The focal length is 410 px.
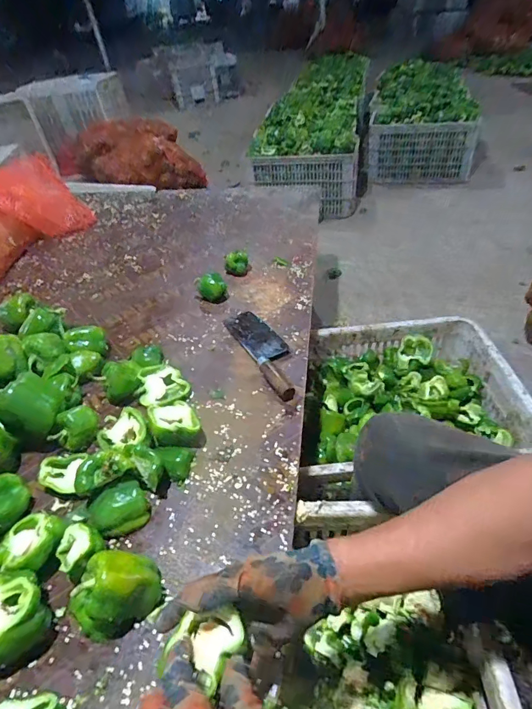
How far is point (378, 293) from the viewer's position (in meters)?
1.393

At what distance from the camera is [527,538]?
30.9 cm

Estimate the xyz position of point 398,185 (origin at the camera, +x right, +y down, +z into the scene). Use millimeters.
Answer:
(696, -889, 2174)

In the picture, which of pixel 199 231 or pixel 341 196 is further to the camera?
pixel 341 196

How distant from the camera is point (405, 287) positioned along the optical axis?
141.6 centimetres

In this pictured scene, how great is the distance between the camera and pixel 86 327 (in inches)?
28.11

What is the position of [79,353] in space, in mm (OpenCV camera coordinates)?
(-312, -2, 691)

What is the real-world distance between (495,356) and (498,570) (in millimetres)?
557

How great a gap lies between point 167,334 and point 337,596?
1.802ft

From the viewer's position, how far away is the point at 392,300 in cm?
137.7

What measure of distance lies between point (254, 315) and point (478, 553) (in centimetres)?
56.2

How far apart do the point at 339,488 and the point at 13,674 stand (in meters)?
0.472

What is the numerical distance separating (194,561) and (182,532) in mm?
40

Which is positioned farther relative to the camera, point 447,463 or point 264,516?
point 264,516

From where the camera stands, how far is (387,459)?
456 millimetres

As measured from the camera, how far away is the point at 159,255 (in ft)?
3.149

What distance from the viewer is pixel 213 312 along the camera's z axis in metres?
0.815

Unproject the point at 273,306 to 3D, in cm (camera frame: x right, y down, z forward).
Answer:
(1.5, -9.4, 81.8)

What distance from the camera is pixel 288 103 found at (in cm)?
214.1

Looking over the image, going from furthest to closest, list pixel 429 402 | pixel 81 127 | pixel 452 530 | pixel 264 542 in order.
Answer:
pixel 81 127 > pixel 429 402 > pixel 264 542 > pixel 452 530

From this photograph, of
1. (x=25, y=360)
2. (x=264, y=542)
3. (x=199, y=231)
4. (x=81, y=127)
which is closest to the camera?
(x=264, y=542)

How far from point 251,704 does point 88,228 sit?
110.7cm

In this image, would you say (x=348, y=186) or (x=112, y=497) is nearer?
(x=112, y=497)
